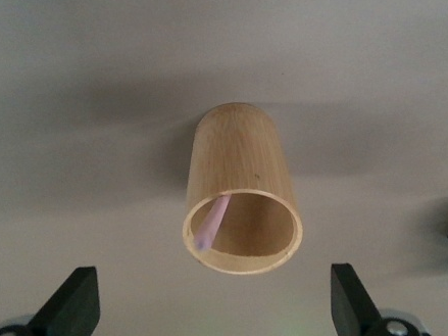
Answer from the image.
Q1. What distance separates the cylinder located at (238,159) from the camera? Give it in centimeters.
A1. 29.1cm

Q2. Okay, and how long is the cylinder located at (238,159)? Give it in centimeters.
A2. 14.4cm

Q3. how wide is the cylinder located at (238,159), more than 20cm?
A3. nope

